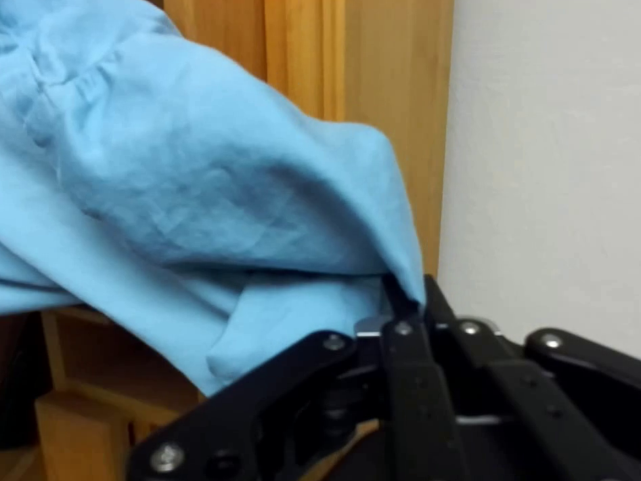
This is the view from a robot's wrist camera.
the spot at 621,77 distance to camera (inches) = 15.2
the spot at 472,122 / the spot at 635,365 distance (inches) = 14.1
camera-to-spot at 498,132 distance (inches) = 16.9
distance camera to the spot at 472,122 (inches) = 17.2
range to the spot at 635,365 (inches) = 4.3
